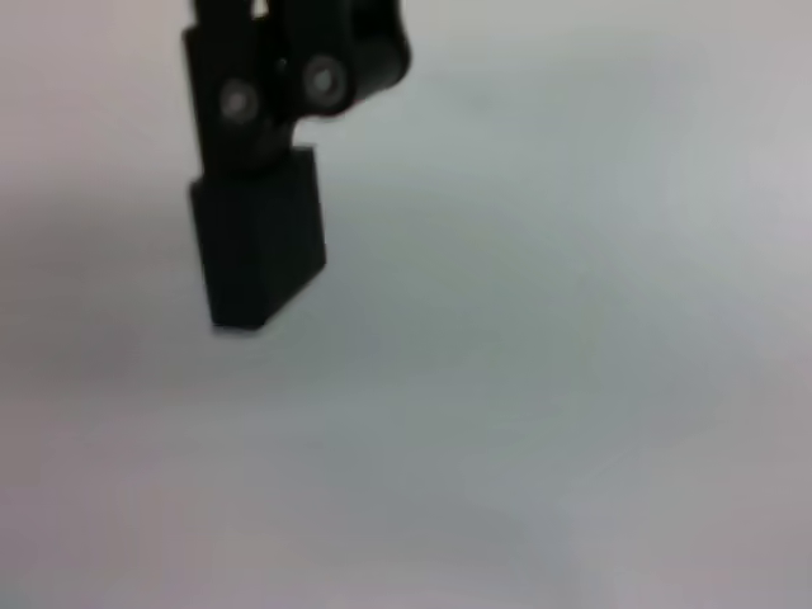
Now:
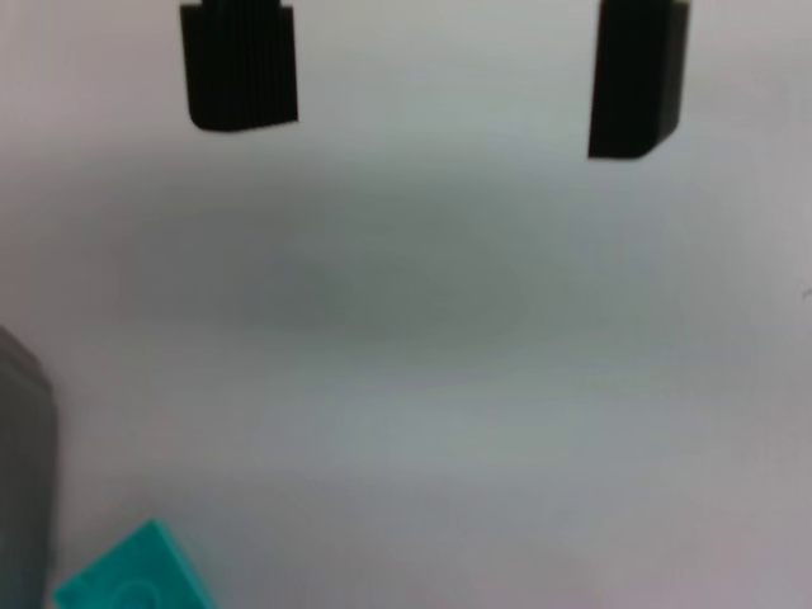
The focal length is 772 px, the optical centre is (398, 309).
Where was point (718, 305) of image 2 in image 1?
[503, 317]
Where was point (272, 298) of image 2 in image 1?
[69, 349]
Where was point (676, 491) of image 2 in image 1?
[468, 501]
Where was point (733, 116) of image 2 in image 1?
[516, 127]
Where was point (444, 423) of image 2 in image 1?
[250, 460]
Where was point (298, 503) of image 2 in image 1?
[108, 557]
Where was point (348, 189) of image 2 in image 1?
[143, 227]
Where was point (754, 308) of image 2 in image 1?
[535, 318]
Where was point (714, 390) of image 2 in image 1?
[501, 400]
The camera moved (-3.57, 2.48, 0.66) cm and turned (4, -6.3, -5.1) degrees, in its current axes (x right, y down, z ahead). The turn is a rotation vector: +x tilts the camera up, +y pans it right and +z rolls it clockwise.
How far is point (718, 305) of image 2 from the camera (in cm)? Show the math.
In image 1: (503, 317)
Lens distortion: small
Without the rotation = (503, 317) rotated by (-4, 6.3, 5.1) degrees = (588, 385)
Parallax in x = 588 - 718 = -130 px
Pixels from centre = 588 - 398 = 190 px
Depth = (focal length × move right - pixels from centre × move ahead) / parallax = (772 × (-3.57) - 190 × 0.66) / (-130) = (-2756.04 - 125.4) / (-130) = -2881.44 / (-130) = 22.2 cm
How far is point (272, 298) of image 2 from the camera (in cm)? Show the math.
In image 1: (69, 349)
Lens distortion: small
Without the rotation = (69, 349) rotated by (-4, 6.3, 5.1) degrees = (159, 376)
Parallax in x = 159 - 272 = -113 px
Pixels from centre = 159 - 398 = -239 px
Depth = (focal length × move right - pixels from centre × move ahead) / parallax = (772 × (-3.57) - (-239) × 0.66) / (-113) = (-2756.04 - (-157.74)) / (-113) = -2598.3 / (-113) = 23.0 cm
